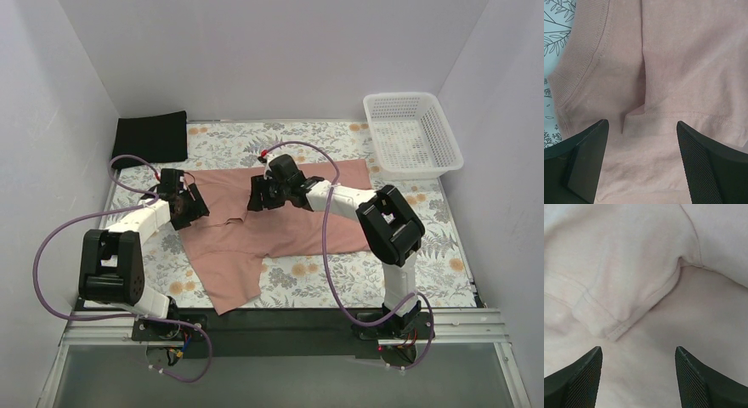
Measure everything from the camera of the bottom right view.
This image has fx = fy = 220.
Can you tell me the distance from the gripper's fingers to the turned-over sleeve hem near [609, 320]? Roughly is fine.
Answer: I'd put it at 7 centimetres.
